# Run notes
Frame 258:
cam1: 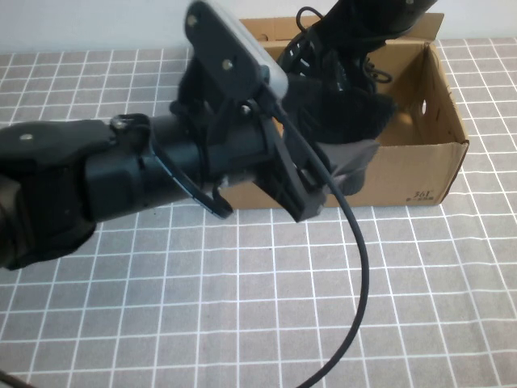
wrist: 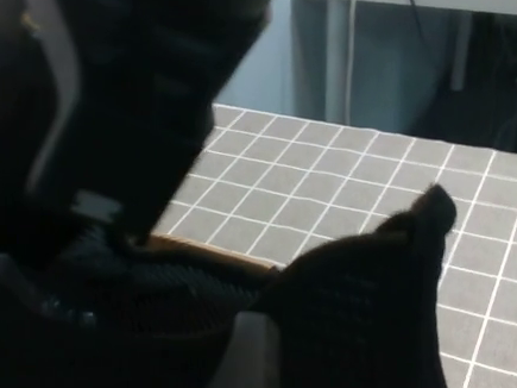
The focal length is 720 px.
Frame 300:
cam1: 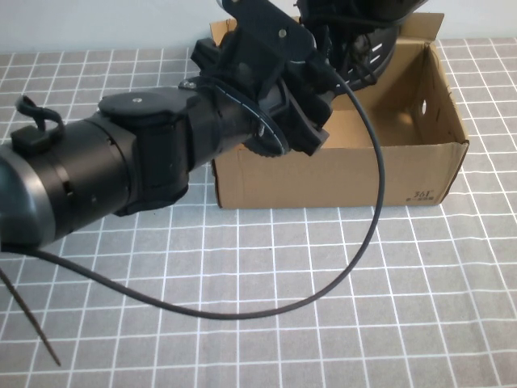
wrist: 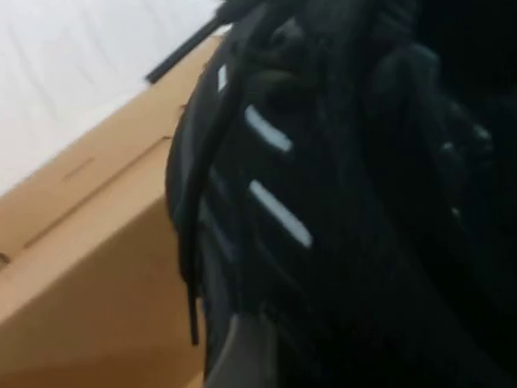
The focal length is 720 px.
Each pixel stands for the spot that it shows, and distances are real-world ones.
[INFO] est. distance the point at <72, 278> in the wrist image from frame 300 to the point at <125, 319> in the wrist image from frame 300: 4.2 cm
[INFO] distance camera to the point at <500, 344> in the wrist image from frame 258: 51.0 cm
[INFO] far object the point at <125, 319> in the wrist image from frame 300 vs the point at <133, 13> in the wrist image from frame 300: the point at <133, 13> in the wrist image from frame 300
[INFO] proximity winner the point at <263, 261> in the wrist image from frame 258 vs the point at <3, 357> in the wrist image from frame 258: the point at <3, 357> in the wrist image from frame 258
